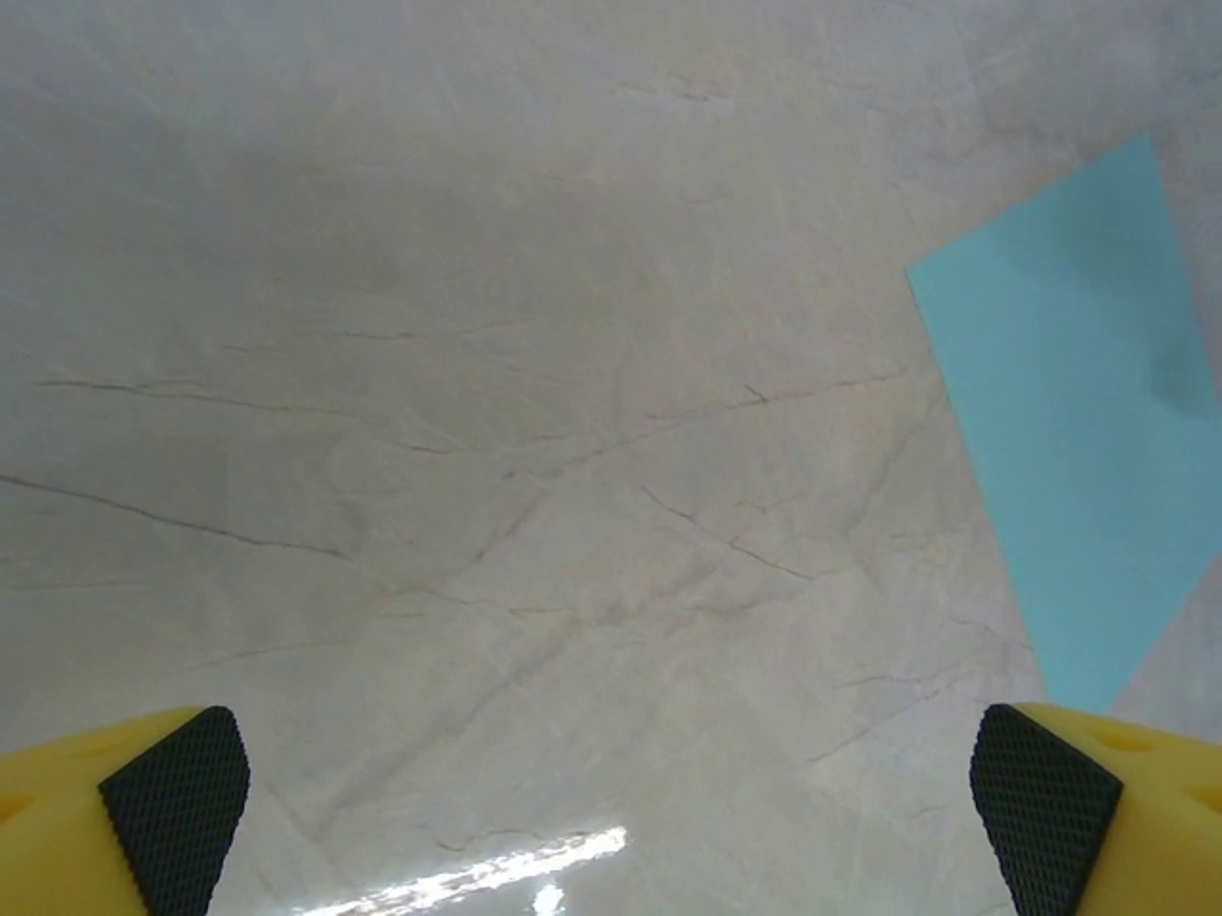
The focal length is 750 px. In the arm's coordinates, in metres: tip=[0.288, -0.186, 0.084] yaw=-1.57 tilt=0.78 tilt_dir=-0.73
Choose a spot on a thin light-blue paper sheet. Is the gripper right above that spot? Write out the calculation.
Thin light-blue paper sheet: at (1058, 315)
Where the gripper would land: (419, 666)
Error right in the picture ≈ 0.244 m
Error up in the picture ≈ 0.106 m
Picture right, in the arm's axes = (cos(yaw), sin(yaw)) = (cos(-1.57), sin(-1.57)) = (0.001, -1.000)
Picture up, in the arm's axes = (-sin(yaw), cos(yaw)) = (1.000, 0.001)
Move = error right · picture right + error up · picture up = 0.244 · (0.001, -1.000) + 0.106 · (1.000, 0.001) = (0.106, -0.244) m
New position = tip + move = (0.288, -0.186) + (0.106, -0.244) = (0.394, -0.430) m
Distance to move = √(0.106² + (-0.244)²) = 0.266 m
Lined up (within 0.02 m)? 0.266 ≥ 0.02, so no
